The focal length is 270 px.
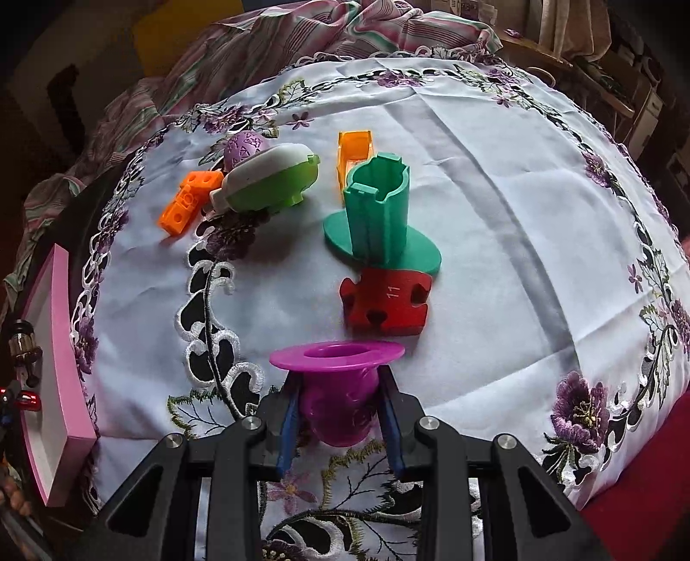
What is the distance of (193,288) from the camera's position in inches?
6.54

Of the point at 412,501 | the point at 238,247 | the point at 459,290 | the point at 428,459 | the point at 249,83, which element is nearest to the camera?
the point at 428,459

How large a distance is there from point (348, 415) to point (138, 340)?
0.545 ft

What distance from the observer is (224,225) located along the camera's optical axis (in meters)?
0.19

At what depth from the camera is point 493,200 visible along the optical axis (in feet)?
0.53

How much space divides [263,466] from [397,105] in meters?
0.32

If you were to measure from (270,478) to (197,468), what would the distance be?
0.02 m

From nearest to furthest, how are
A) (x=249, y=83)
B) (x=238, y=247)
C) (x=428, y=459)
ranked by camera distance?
1. (x=428, y=459)
2. (x=238, y=247)
3. (x=249, y=83)

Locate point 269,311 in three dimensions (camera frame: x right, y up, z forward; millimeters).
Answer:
(-41, -6, 153)

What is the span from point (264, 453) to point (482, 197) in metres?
0.20

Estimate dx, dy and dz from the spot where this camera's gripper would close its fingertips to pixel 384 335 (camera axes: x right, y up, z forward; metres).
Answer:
(0.022, 0.018, 0.007)

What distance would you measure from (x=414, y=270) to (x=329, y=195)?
87 millimetres

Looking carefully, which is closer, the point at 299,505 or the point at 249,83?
the point at 299,505

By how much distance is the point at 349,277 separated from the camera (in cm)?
15.4

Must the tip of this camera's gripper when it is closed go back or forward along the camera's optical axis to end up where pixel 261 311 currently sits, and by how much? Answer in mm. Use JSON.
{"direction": "forward", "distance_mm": 24}

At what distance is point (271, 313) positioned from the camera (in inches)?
5.98

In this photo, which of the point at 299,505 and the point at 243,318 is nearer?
the point at 299,505

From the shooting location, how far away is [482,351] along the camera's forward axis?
0.410 feet

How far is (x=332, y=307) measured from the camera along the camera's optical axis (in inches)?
5.82

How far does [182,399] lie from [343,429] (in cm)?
10.4

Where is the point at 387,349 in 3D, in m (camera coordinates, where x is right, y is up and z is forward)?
(0.020, -0.020, 0.106)

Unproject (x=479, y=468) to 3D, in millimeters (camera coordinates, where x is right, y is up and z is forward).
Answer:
(44, -52, 62)

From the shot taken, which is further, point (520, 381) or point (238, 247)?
point (238, 247)

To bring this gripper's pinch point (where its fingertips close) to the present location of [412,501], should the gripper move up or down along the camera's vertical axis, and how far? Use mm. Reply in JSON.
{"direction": "down", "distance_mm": 62}

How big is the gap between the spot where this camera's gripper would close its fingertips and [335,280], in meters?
0.06

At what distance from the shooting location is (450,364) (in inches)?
4.95

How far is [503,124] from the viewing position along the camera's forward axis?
199 millimetres
